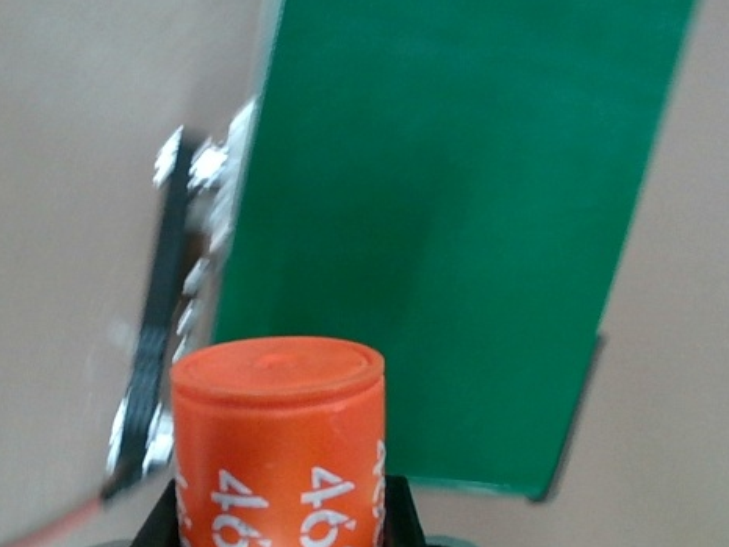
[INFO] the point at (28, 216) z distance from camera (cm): 24.8
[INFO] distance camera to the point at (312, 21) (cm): 19.5
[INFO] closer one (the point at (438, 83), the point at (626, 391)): point at (438, 83)
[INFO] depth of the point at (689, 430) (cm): 35.9
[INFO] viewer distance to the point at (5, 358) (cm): 25.7
